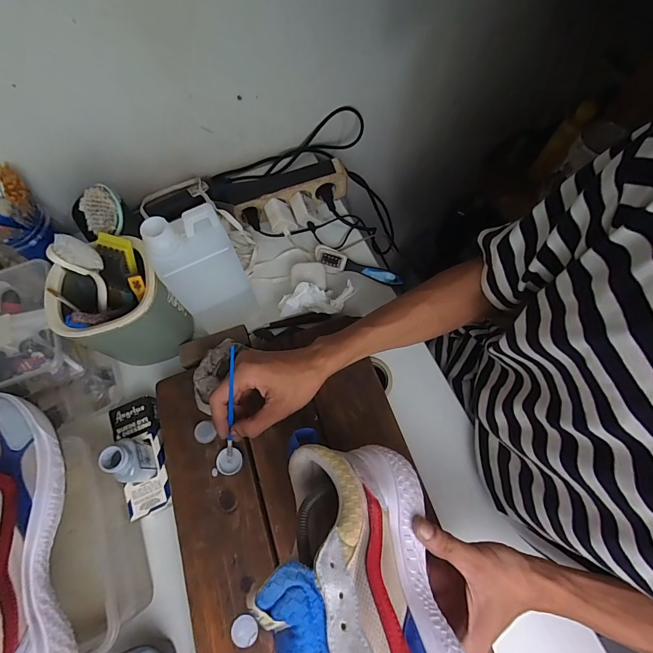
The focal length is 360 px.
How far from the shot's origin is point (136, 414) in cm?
47.1

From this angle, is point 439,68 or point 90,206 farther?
point 439,68

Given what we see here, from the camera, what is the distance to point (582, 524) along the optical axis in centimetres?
29.9

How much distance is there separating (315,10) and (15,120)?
436 mm

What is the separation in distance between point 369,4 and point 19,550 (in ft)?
2.656

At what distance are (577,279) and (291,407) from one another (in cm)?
28.5

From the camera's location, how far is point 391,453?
0.349 m

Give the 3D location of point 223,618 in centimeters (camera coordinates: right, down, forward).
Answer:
(-10.8, 30.6, 37.8)

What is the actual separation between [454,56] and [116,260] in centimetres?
76.9

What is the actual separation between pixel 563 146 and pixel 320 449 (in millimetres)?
817

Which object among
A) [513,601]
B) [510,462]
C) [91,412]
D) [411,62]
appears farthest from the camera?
[411,62]

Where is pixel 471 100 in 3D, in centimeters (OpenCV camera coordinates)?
(34.4, -53.7, 85.5)

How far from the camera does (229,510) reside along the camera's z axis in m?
0.416

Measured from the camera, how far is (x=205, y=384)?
1.474ft

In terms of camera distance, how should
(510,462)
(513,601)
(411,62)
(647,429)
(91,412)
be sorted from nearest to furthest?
(647,429), (513,601), (510,462), (91,412), (411,62)

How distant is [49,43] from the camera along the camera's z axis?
41.8cm

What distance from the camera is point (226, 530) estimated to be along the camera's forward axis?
0.407 metres

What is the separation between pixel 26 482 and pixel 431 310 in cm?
45.0

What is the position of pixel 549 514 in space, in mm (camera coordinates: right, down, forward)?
(209, 177, 338)

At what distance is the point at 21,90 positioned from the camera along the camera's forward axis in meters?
0.447

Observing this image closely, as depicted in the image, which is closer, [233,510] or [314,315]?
[233,510]

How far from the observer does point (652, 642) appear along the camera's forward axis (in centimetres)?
29.3
